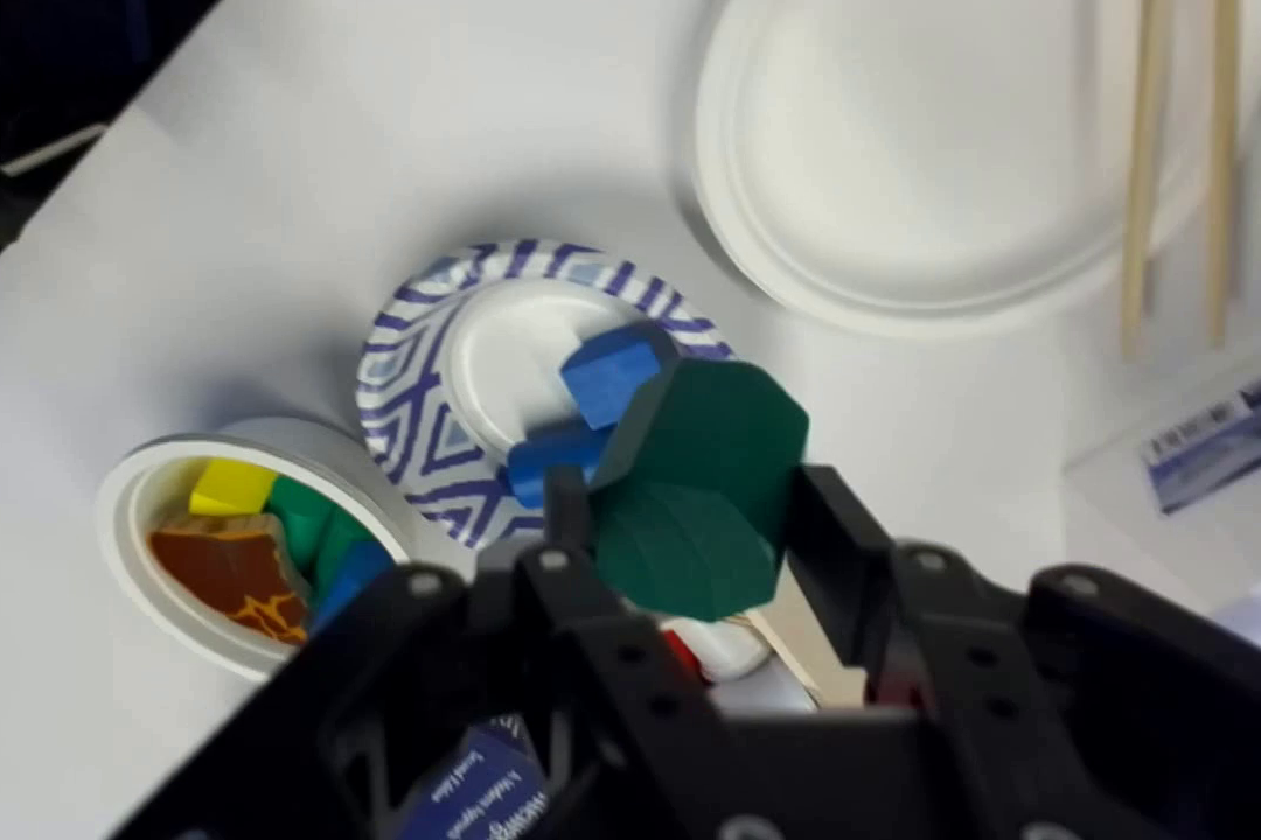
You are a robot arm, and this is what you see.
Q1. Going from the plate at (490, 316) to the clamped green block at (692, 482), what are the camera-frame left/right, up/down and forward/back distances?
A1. right: 0.045 metres, down: 0.053 metres and back: 0.186 metres

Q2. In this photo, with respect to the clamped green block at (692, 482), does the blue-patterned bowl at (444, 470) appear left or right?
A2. left

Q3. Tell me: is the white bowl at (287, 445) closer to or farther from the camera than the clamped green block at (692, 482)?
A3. farther

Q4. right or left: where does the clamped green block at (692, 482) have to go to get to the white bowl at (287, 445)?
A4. left

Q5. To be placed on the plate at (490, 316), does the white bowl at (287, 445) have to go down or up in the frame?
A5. up

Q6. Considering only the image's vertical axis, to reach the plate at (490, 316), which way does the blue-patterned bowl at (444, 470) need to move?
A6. up

